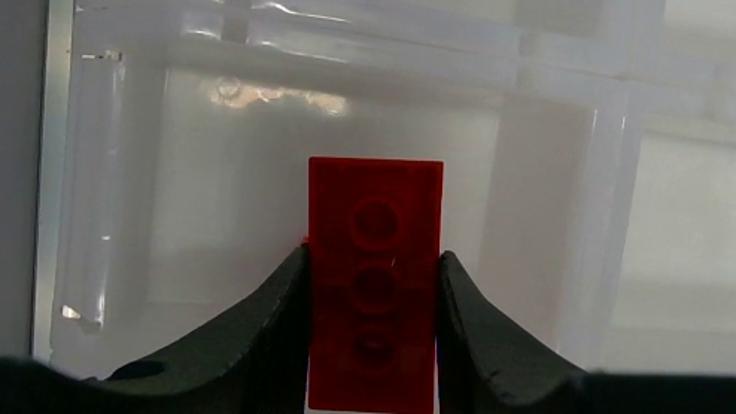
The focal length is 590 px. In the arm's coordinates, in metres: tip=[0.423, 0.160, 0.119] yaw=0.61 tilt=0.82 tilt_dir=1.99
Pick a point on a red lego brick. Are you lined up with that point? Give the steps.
Red lego brick: at (374, 209)
Where the gripper would land, going straight down: (377, 260)
Error right in the picture ≈ -0.002 m
Error up in the picture ≈ 0.014 m
Picture right, in the arm's axes = (cos(yaw), sin(yaw)) = (cos(0.61), sin(0.61)) = (0.820, 0.573)
Picture up, in the arm's axes = (-sin(yaw), cos(yaw)) = (-0.573, 0.820)
Move = error right × picture right + error up × picture up = -0.002 × (0.820, 0.573) + 0.014 × (-0.573, 0.820) = (-0.010, 0.010) m
Goal = tip + move = (0.423, 0.160) + (-0.010, 0.010) = (0.413, 0.170) m
Length of the move = √((-0.010)² + 0.010²) = 0.014 m
Lined up (within 0.02 m)? 0.014 < 0.02, so yes
